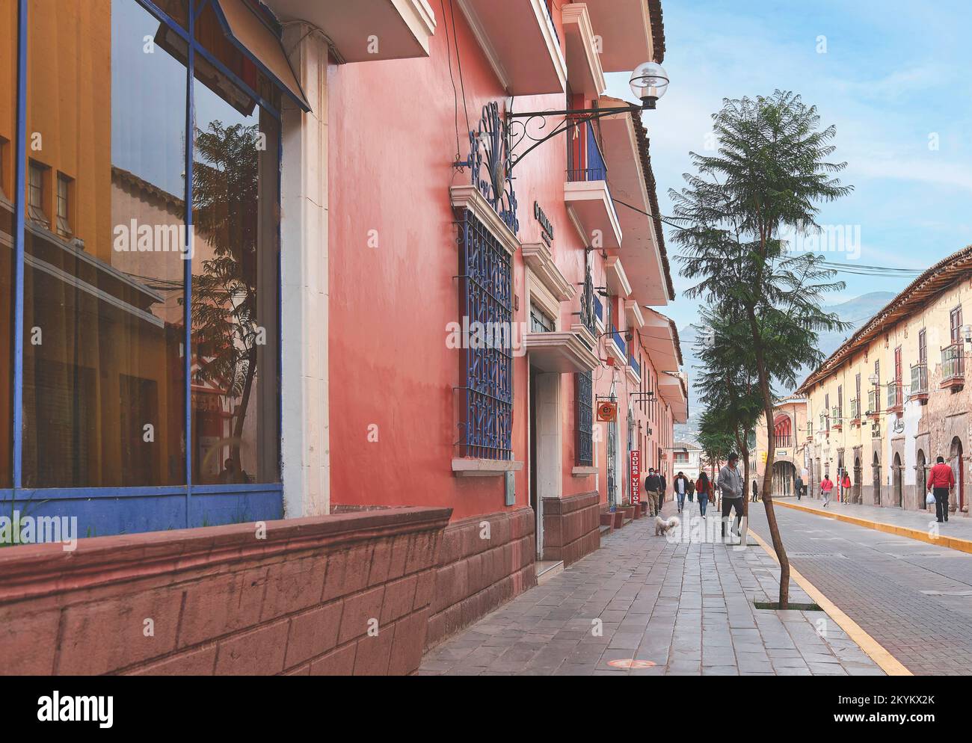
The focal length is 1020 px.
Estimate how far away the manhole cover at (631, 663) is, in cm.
691.4
